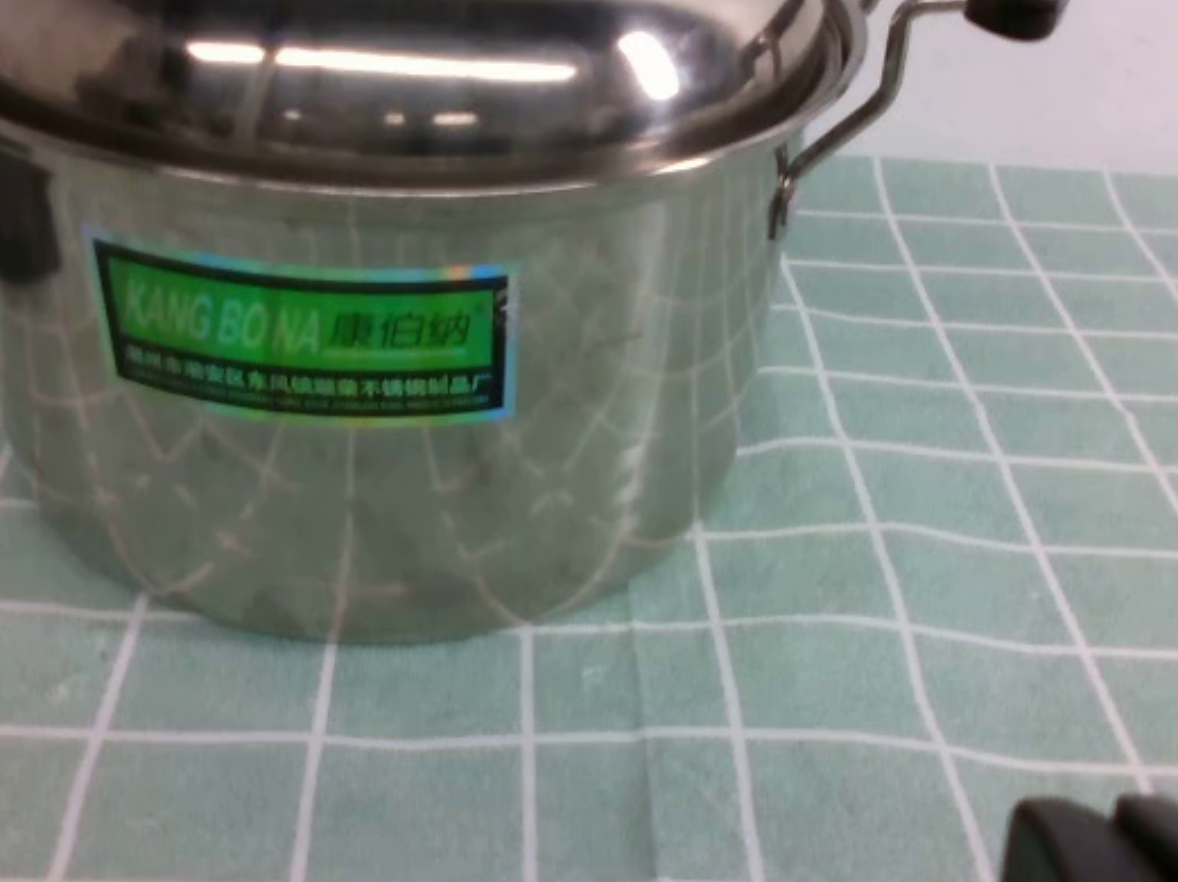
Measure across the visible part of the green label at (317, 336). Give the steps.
Physical size ≈ 8.1 cm
Edge pixels: (106, 321), (505, 351)
Size in the image = √((505 - 106)² + (351 - 321)²) = 400 px
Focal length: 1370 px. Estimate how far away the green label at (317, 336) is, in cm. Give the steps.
Distance = focal length × physical size / size in the image = 1370 × 8.1 / 400 = 27.7 cm
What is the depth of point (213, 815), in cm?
29.5
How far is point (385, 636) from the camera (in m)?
0.34
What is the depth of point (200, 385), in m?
0.28
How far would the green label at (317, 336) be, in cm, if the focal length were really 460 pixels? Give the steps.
Distance = focal length × physical size / size in the image = 460 × 8.1 / 400 = 9.3 cm
